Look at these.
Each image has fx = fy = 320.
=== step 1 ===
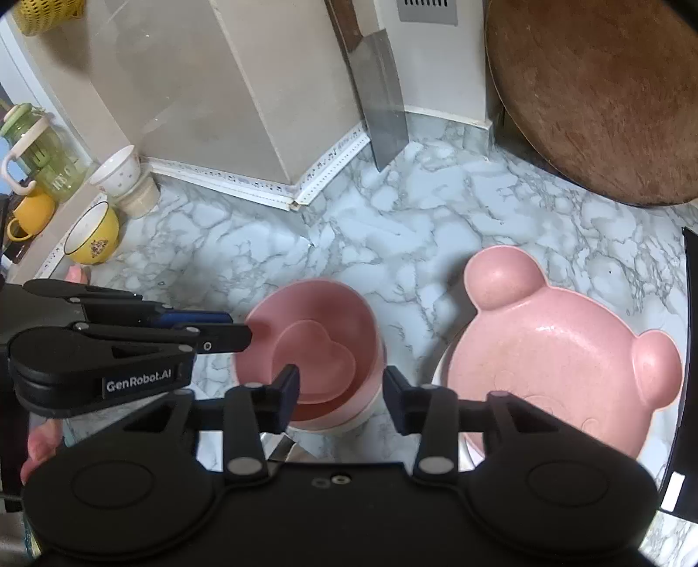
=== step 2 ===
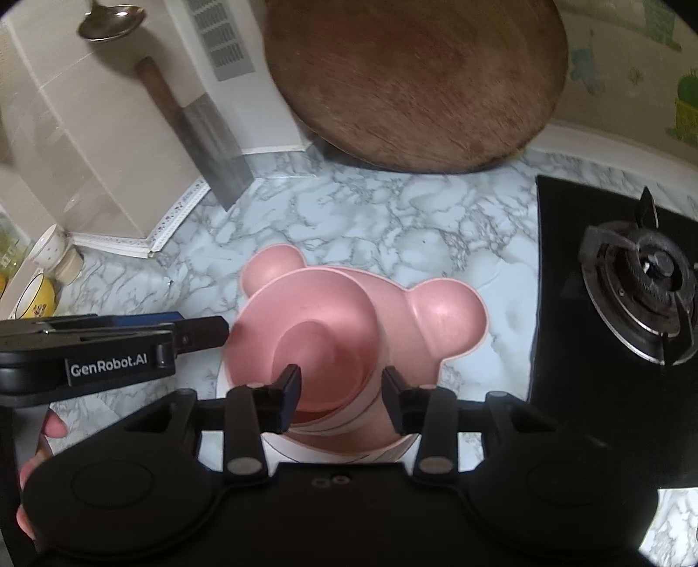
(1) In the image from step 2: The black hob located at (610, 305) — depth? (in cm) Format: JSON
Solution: {"result_cm": 25.6}
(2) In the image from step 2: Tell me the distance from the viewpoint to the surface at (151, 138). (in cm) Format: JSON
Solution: {"result_cm": 37.1}
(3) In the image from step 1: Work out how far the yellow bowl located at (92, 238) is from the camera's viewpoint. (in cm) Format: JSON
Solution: {"result_cm": 43.7}
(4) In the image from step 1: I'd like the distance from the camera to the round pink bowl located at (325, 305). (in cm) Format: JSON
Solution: {"result_cm": 24.8}
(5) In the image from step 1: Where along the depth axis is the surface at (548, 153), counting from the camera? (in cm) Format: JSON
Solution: {"result_cm": 34.7}
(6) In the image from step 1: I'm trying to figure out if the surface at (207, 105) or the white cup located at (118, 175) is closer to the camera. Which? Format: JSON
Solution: {"result": "surface at (207, 105)"}
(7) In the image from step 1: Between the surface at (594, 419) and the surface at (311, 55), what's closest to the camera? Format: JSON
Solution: {"result": "surface at (594, 419)"}
